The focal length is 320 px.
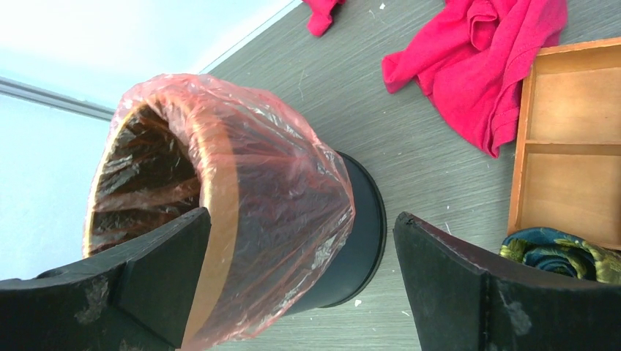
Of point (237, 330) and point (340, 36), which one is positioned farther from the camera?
point (340, 36)

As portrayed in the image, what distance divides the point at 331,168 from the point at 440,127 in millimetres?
196

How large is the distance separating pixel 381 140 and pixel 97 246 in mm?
359

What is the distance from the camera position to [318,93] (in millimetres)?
513

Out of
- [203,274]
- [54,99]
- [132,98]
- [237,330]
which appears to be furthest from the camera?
[54,99]

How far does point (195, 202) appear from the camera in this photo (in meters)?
0.41

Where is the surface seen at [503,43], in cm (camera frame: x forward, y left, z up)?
(30.4, -19.1, 13.2)

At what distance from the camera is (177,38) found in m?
0.66

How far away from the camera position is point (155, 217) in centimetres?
37.3

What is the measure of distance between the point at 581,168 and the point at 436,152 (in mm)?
136

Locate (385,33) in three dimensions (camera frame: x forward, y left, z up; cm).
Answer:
(45.1, -11.3, 21.0)

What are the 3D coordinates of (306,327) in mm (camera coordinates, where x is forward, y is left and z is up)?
(463, 0, -218)

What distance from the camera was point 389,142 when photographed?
1.395ft

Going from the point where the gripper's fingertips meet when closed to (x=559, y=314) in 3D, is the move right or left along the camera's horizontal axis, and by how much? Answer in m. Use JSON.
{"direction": "right", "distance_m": 0.046}

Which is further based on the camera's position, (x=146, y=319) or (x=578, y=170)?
(x=578, y=170)

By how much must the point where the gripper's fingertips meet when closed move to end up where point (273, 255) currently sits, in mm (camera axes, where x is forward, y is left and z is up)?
(90, 22, -39)

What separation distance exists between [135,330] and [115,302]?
0.048 feet

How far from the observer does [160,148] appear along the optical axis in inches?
14.20

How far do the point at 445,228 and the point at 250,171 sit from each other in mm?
252

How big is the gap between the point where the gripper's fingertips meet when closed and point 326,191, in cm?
11.5

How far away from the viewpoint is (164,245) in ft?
0.34

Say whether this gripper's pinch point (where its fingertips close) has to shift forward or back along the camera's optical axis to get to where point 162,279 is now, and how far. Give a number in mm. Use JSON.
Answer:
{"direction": "back", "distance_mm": 47}

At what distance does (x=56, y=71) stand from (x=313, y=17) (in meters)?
0.62

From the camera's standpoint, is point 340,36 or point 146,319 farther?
point 340,36

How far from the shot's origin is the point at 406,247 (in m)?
0.13

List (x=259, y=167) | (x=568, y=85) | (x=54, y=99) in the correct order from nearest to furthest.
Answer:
(x=259, y=167) → (x=568, y=85) → (x=54, y=99)

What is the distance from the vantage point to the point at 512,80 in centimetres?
29.0
